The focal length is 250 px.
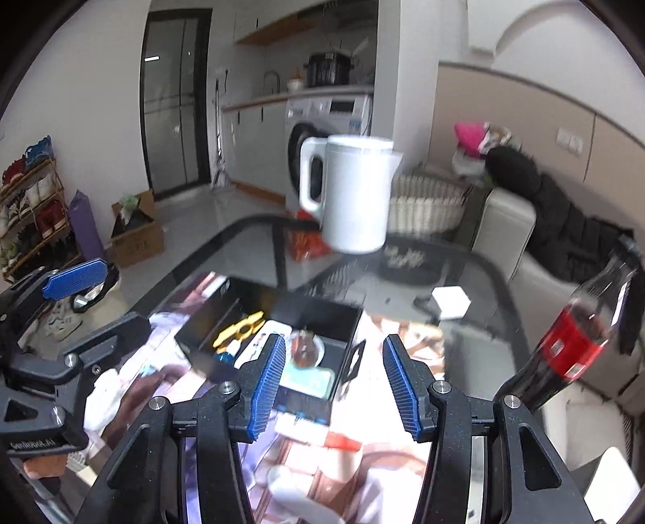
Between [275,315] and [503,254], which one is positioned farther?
[503,254]

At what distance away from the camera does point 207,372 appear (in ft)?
0.767

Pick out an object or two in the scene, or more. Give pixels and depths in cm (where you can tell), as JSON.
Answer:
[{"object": "white kettle", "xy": [350, 198], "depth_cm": 45.0}, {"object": "cola bottle", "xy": [572, 343]}, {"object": "black divided box", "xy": [322, 312], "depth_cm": 28.9}, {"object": "small white box", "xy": [450, 302], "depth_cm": 36.0}, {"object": "snack packet", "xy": [306, 350], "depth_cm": 23.4}, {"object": "teal packet", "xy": [312, 381], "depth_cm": 23.4}]

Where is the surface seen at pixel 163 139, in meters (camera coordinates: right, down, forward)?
(-1.606, -1.314, 1.629)

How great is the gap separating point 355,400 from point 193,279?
1.146 feet

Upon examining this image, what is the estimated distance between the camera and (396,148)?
108.7 cm

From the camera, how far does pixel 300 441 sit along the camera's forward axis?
21.0cm

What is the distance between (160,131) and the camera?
5.126ft

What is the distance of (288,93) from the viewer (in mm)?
1262

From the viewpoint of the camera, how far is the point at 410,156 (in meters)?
1.232

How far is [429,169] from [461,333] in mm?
1107

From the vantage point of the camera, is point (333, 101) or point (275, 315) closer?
point (275, 315)

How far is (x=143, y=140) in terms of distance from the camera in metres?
1.479

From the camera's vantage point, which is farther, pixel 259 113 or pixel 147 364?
pixel 259 113

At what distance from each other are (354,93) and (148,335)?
4.436ft

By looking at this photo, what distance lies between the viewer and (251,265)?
46.5 cm

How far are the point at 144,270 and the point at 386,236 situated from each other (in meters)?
1.369

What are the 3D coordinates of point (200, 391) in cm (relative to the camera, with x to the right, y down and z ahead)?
(-15.8, 13.3, 24.0)
